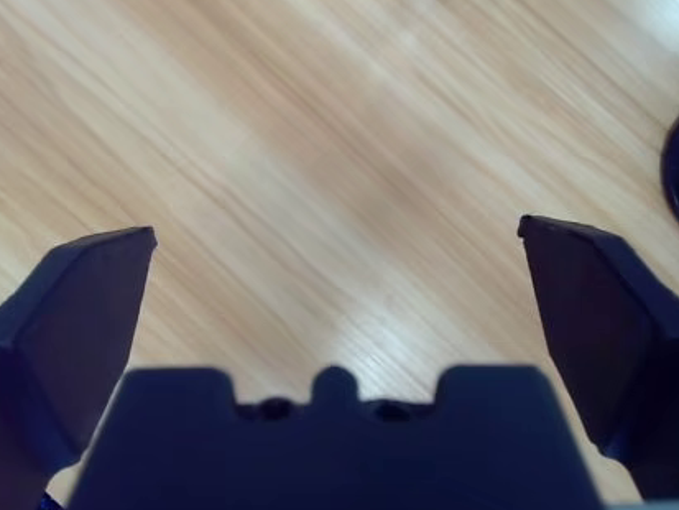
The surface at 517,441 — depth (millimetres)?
about 52 millimetres
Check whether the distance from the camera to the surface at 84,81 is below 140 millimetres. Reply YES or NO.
NO
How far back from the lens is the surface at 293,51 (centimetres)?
about 31.6 centimetres
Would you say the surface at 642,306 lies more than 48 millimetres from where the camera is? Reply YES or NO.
YES
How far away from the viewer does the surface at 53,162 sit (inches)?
about 12.1 inches
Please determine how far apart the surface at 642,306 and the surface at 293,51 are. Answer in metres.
about 0.285 metres
